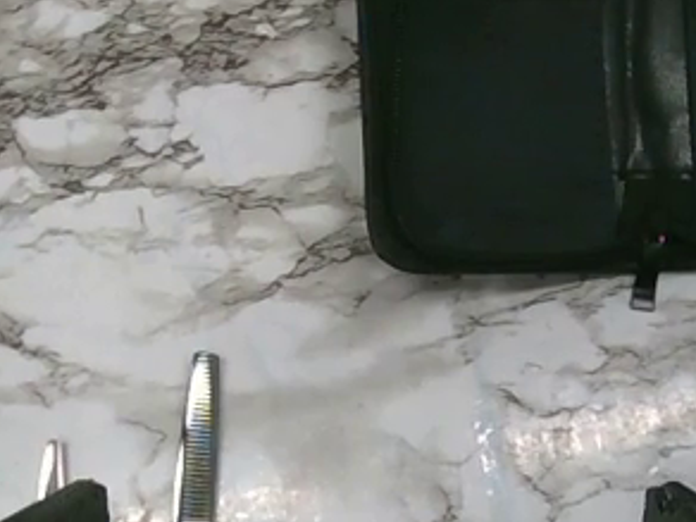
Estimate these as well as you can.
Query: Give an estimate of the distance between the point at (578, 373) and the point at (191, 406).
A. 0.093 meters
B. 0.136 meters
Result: B
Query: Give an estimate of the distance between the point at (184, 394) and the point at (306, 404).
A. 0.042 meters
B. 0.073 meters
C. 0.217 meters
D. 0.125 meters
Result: A
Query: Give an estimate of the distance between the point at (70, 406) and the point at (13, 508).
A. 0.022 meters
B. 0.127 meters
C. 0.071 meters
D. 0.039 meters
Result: D
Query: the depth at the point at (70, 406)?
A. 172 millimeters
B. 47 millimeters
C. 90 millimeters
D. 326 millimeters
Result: D
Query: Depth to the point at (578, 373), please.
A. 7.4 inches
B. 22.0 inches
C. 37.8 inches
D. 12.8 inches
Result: D
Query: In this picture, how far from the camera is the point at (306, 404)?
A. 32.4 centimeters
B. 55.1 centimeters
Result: A
